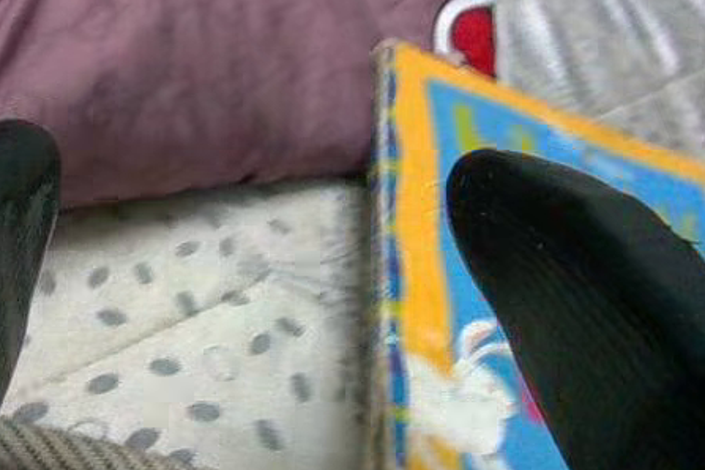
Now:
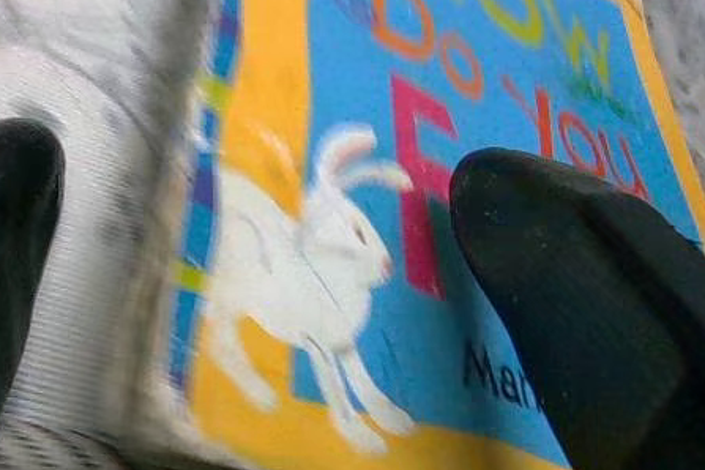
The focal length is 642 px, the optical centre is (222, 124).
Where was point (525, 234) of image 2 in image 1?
on the gripper
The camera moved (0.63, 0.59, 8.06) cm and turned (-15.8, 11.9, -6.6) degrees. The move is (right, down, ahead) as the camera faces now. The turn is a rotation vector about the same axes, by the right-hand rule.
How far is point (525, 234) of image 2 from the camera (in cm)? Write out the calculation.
Match in image 1: it moves with the camera, so can't triangulate
Depth ≈ 8.2 cm
